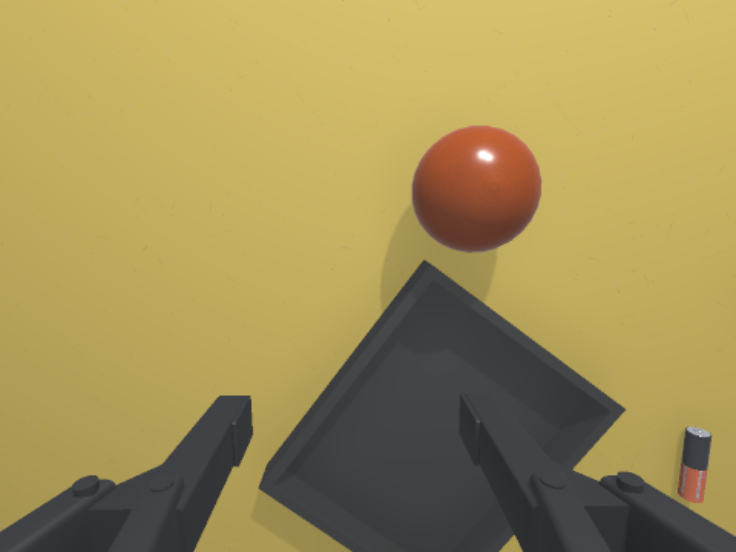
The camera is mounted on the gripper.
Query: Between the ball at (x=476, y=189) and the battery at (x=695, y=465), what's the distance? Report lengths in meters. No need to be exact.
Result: About 0.26 m, straight-line.
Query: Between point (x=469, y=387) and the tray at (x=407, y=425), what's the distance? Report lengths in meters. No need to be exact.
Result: About 0.05 m, straight-line.
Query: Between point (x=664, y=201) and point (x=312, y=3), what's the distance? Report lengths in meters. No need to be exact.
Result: About 0.26 m, straight-line.
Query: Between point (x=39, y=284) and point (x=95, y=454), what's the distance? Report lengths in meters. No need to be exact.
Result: About 0.13 m, straight-line.
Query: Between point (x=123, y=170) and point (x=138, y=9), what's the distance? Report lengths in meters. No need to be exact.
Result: About 0.10 m, straight-line.
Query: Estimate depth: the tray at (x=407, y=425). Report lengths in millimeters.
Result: It's 296 mm away.
